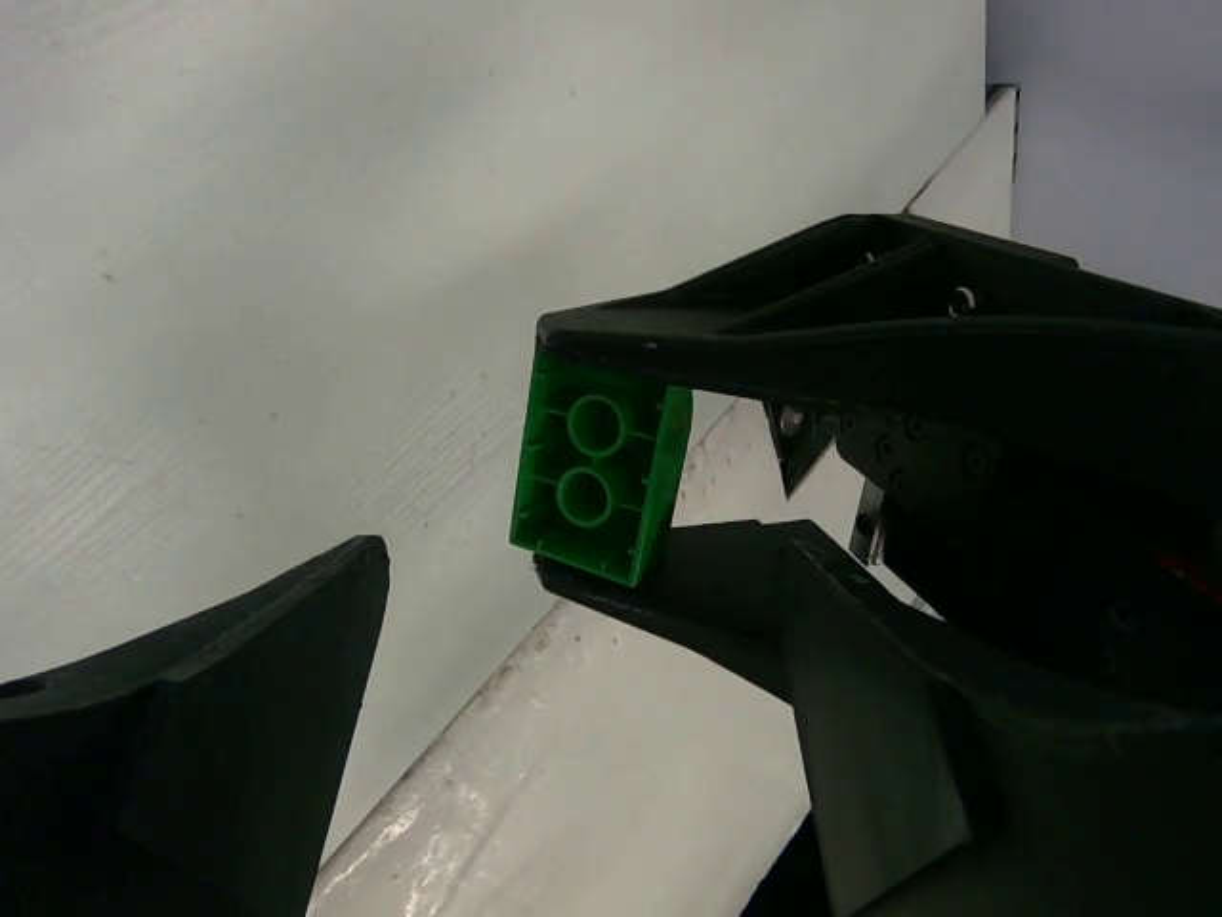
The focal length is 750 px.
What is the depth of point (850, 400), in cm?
12.4
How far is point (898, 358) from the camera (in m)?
0.12
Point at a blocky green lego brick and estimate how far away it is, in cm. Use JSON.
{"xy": [604, 440], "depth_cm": 15.6}
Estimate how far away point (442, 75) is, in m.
0.27
